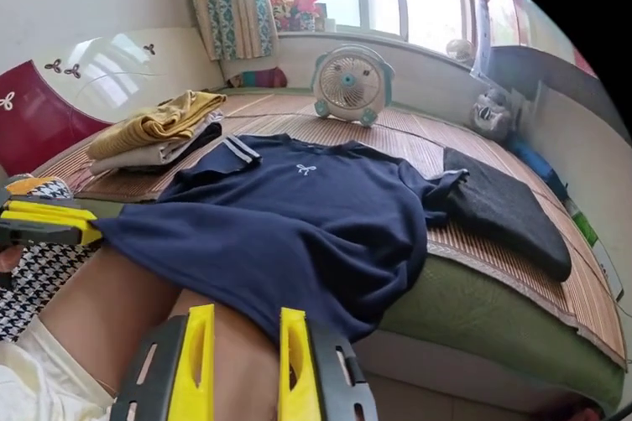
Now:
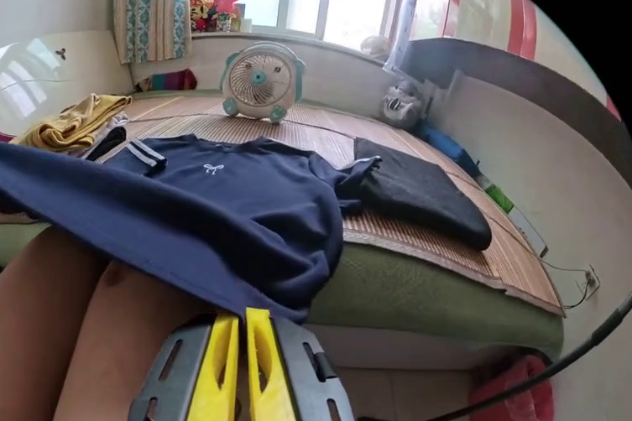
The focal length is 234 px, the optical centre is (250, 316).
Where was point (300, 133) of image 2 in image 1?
[390, 139]
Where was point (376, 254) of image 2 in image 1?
[456, 270]
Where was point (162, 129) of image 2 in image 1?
[256, 127]
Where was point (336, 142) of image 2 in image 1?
[427, 151]
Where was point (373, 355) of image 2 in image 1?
[440, 376]
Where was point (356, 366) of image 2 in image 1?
[421, 384]
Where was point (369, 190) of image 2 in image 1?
[455, 204]
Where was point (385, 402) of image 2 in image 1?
out of view
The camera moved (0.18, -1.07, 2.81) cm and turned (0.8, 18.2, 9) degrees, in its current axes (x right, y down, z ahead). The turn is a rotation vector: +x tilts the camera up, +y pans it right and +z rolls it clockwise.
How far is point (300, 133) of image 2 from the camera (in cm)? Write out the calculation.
Same point in image 1: (390, 139)
Lens distortion: too large to triangulate
Estimated depth: about 66.2 cm
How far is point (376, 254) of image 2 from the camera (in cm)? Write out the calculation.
Same point in image 1: (456, 270)
Lens distortion: too large to triangulate
Estimated depth: about 35.3 cm
